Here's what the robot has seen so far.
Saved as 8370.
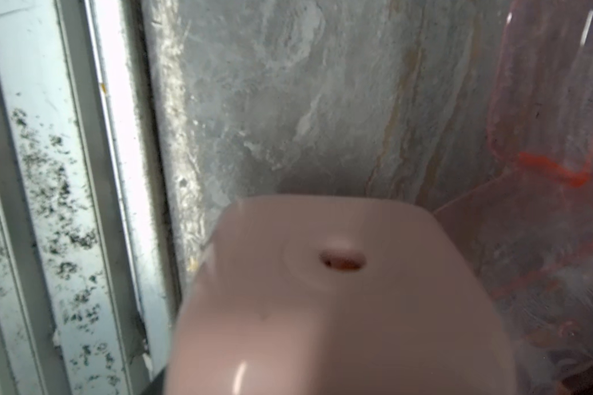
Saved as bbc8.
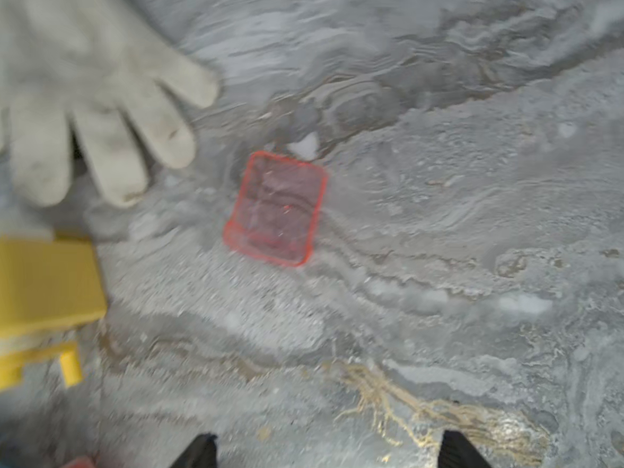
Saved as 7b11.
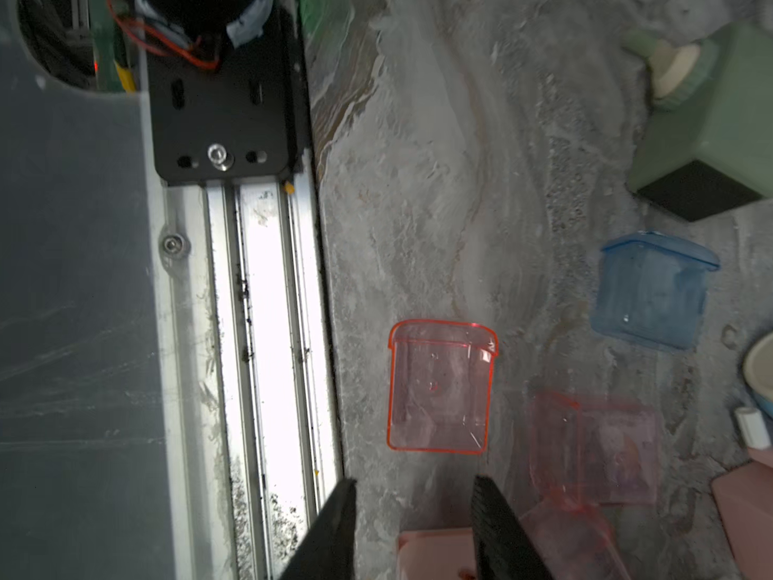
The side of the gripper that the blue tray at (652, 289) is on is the right.
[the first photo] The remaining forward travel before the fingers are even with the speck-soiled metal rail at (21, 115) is 4.4 centimeters.
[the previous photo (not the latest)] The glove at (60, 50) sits 25.0 centimeters from the camera.
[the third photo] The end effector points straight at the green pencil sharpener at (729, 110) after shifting 15.1 centimeters to the right and 8.7 centimeters up.
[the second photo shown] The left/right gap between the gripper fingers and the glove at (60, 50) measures 19.4 centimeters to the left.
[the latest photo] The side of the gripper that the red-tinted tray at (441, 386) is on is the right.
